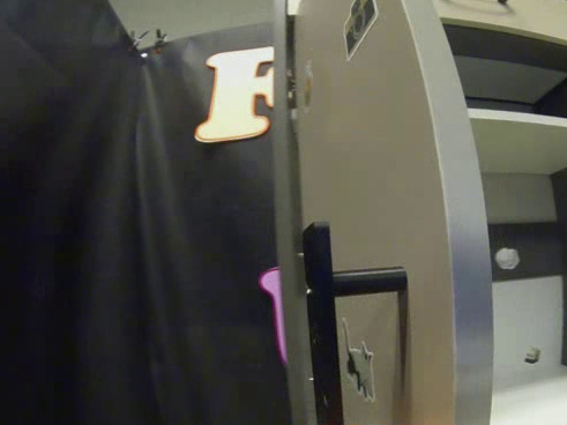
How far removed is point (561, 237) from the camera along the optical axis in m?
0.558

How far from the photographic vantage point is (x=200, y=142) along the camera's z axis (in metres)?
0.854

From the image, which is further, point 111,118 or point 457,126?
point 111,118

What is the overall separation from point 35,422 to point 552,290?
3.086 ft

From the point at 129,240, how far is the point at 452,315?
2.569ft

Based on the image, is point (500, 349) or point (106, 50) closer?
point (500, 349)

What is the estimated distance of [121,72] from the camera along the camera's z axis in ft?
2.614

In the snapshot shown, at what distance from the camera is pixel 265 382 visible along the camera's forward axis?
0.735 metres

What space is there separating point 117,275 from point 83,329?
165mm

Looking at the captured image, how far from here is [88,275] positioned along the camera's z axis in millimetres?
612

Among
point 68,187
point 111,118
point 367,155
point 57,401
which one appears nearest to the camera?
point 367,155

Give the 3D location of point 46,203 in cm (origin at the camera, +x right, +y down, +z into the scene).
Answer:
(-39.6, -3.3, 52.8)

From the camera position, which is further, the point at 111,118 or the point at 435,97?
the point at 111,118

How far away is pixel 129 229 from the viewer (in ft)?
2.563

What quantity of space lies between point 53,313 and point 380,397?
0.554 metres

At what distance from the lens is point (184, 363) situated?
0.755 metres

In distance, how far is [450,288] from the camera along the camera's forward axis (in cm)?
10.2

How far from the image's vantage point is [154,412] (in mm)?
671

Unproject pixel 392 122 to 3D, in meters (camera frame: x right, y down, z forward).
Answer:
(0.045, -0.045, 0.150)

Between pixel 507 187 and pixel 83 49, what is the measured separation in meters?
0.891

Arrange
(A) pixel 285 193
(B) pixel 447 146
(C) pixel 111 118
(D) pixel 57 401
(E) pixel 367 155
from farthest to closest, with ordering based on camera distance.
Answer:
(C) pixel 111 118 > (D) pixel 57 401 > (A) pixel 285 193 > (E) pixel 367 155 > (B) pixel 447 146

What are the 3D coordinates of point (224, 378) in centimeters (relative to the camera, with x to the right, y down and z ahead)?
(-14.2, 41.2, 74.1)
